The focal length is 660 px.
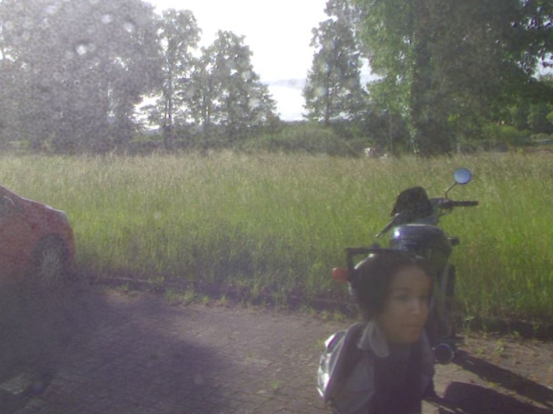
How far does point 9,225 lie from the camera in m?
5.91

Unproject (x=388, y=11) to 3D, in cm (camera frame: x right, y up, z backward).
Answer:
(430, 747, -2696)

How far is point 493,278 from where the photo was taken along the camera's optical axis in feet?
21.2

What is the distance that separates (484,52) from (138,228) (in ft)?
49.2

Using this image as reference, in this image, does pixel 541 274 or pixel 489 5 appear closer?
pixel 541 274

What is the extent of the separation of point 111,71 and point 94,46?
11.3 feet

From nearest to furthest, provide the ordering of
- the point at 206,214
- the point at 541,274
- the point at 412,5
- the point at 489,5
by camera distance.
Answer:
the point at 541,274, the point at 206,214, the point at 489,5, the point at 412,5

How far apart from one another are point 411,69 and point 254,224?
1815 cm

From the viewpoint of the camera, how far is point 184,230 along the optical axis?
25.1 ft

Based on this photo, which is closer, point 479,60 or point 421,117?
point 479,60

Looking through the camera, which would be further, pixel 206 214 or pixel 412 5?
pixel 412 5

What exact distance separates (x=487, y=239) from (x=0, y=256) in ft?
14.6

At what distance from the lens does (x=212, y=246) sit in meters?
7.39

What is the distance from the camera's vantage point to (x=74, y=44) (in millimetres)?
61532

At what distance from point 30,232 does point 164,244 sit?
1.69 metres

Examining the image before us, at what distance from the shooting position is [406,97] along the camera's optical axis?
2467 centimetres

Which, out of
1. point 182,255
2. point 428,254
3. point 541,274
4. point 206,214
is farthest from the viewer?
point 206,214

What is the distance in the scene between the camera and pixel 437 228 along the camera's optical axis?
4.71 metres

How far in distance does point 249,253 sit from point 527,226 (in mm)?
2630

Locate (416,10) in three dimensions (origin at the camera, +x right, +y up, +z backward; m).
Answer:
(4.91, 6.89, -24.92)

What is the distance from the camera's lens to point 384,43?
95.1ft

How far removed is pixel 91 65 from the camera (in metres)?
63.6

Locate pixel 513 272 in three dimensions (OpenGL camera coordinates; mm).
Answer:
(1958, -515, -6267)
